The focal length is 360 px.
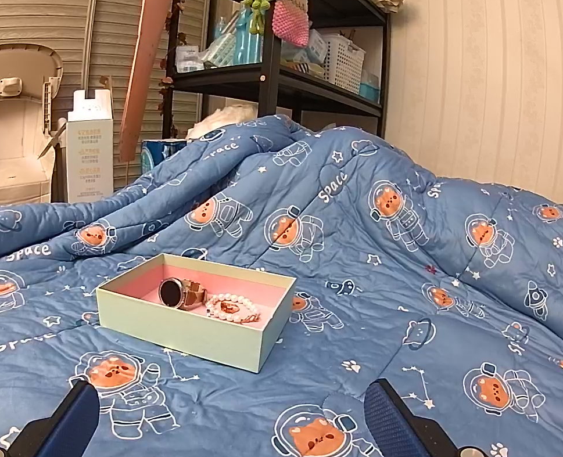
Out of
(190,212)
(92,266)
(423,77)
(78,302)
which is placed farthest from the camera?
(423,77)

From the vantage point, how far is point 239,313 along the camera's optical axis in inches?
17.43

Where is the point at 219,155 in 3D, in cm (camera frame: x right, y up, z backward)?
(-11.7, 14.5, -68.4)

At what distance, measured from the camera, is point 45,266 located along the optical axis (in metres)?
0.450

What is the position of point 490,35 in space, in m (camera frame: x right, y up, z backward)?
(0.873, 0.816, -1.125)

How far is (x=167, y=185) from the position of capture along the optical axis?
0.616 meters

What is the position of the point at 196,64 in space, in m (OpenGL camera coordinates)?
(-0.269, 0.569, -1.111)

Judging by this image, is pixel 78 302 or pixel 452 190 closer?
pixel 78 302

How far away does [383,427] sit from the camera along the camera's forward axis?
9.7 cm

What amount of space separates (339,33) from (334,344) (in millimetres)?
1547

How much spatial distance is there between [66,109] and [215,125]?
3.036 ft

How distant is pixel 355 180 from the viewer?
0.640 m

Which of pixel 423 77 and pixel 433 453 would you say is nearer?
pixel 433 453

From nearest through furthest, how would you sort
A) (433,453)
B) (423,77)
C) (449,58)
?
(433,453)
(449,58)
(423,77)

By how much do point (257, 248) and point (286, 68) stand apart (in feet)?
1.986

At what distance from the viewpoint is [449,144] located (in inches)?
52.74

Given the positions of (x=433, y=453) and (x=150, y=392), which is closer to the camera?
(x=433, y=453)

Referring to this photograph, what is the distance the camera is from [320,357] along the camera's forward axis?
1.208 ft

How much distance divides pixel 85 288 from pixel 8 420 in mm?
260

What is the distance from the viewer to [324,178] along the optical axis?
0.630 m

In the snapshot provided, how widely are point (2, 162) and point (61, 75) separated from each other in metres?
0.458

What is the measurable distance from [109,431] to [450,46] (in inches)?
64.50

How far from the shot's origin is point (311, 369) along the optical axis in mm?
345
